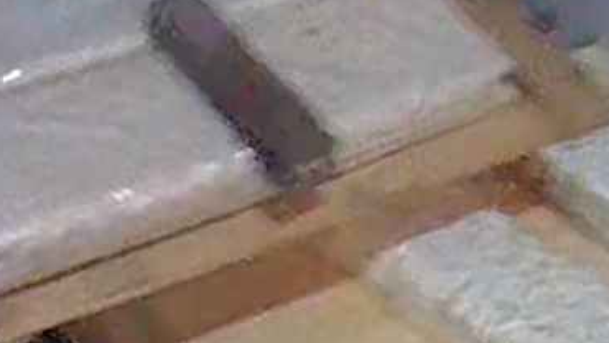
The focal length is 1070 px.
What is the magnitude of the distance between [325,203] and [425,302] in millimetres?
114

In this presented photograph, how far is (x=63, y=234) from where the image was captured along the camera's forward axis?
461 mm

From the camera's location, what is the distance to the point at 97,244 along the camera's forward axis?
46.8 centimetres

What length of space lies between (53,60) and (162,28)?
0.056m

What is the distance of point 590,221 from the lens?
2.114 ft

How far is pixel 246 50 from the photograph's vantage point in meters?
0.510

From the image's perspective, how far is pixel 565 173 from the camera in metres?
0.660

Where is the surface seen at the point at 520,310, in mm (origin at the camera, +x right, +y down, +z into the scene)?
(120, 77, 596)

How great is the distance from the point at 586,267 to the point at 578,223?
37 millimetres

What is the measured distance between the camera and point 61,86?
52.6 centimetres

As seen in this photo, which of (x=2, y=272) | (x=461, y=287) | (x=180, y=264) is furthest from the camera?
(x=461, y=287)

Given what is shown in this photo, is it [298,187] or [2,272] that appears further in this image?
[298,187]

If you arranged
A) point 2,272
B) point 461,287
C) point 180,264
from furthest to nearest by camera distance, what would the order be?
point 461,287 → point 180,264 → point 2,272

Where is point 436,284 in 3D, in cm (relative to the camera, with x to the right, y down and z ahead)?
(7.5, 6.4, 60.4)

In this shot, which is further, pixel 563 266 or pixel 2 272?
pixel 563 266

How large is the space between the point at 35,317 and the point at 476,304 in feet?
0.840

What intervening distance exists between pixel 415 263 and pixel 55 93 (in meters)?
0.225

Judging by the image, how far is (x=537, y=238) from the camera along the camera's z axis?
0.629m

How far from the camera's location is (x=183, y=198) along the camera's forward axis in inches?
18.99

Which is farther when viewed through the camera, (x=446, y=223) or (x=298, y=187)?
(x=446, y=223)

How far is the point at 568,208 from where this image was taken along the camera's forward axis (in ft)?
2.131

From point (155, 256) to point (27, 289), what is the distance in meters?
0.061

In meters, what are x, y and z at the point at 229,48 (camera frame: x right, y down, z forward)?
(-0.036, -0.059, 0.511)
